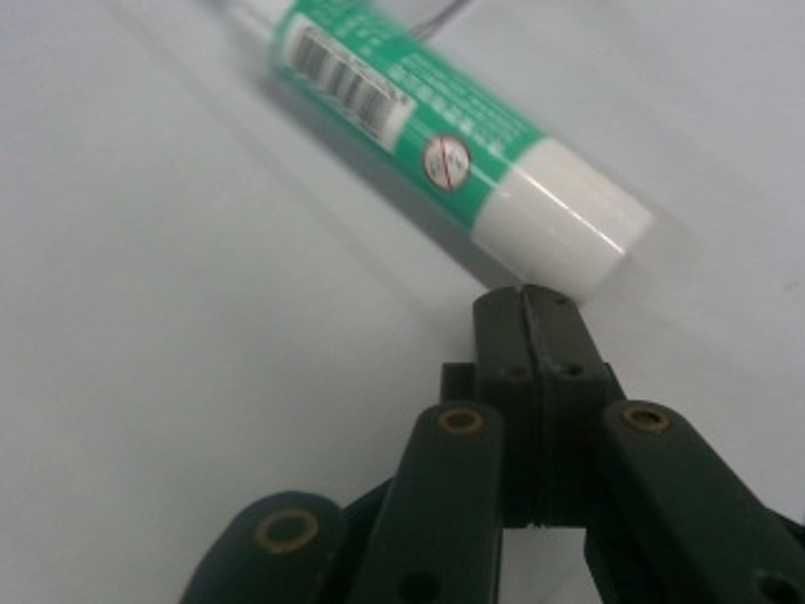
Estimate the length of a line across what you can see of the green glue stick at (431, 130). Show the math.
Actual size ≈ 2.2 cm
Edge pixels: (402, 170), (469, 82)
Size in the image = √((469 - 402)² + (170 - 82)²) = 111 px
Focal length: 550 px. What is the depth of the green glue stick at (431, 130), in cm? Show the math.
Depth = focal length · actual size / size in the image = 550 · 2.2 / 111 = 10.9 cm
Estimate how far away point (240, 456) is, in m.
0.11
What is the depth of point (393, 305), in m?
0.12
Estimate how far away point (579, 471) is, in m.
0.08
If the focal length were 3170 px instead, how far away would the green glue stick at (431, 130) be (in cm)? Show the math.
Depth = focal length · actual size / size in the image = 3170 · 2.2 / 111 = 62.8 cm
